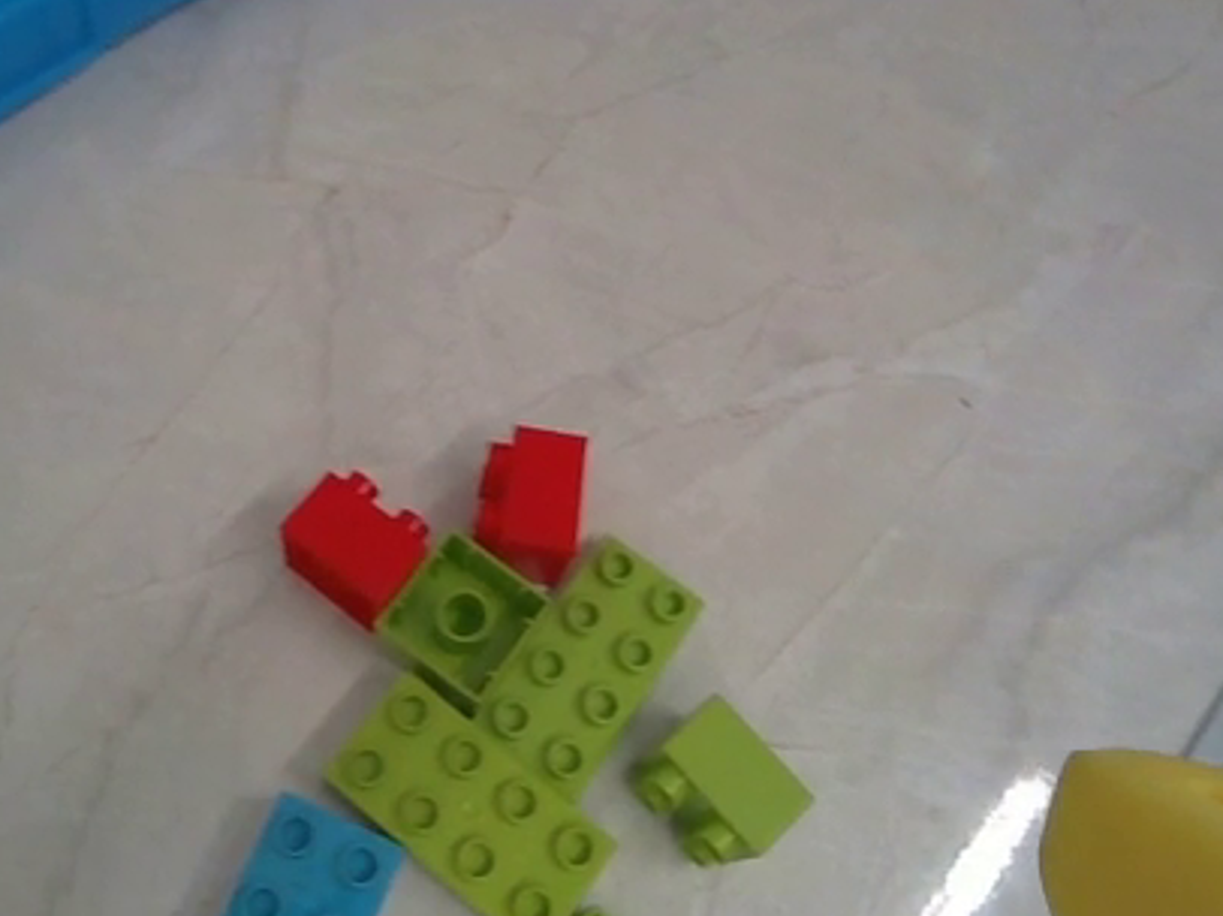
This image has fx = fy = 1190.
**Question:** To sit in the horizontal centre of the image, should the red lego at (356, 552) move right or left?
A. right B. left
**Answer:** A

**Question:** Compared with the red lego at (356, 552), is the green brick at (516, 854) down or up in the picture?
A. down B. up
**Answer:** A

**Question:** Quick check: is the green brick at (516, 854) narrow enough for fingers that open to 60 mm?
A. Yes B. No
**Answer:** A

